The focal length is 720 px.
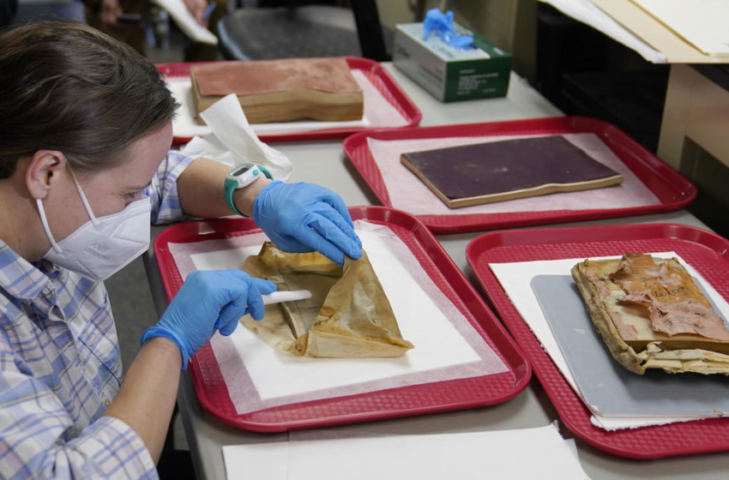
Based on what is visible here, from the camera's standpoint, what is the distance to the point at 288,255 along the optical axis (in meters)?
1.16

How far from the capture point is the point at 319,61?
1.76m

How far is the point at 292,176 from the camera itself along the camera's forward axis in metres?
1.45

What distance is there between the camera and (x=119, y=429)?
79 centimetres

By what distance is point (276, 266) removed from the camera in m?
1.14

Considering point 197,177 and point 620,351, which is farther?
point 197,177

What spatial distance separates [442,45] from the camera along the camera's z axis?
5.91ft

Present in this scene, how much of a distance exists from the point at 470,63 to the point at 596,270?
80 centimetres

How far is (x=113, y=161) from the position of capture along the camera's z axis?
88 cm

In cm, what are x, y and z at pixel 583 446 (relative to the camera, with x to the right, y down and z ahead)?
(26, 25, 86)

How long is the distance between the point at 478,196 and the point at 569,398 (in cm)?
51

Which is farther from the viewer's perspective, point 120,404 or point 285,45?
point 285,45

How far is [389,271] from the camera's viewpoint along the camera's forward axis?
3.81ft

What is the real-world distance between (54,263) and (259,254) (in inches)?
12.7

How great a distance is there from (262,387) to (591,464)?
0.41 meters

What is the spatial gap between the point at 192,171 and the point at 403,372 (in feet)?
2.00

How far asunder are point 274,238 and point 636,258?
57 centimetres

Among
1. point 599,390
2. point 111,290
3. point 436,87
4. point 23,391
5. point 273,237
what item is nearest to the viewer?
point 23,391

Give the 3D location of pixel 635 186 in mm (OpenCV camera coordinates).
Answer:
(554, -109, 1461)

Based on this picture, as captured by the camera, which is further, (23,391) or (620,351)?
(620,351)

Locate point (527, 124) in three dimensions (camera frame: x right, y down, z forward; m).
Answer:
(0.38, -0.27, 1.66)

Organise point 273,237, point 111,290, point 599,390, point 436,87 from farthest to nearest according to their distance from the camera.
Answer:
1. point 111,290
2. point 436,87
3. point 273,237
4. point 599,390

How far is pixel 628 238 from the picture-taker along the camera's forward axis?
4.23 ft
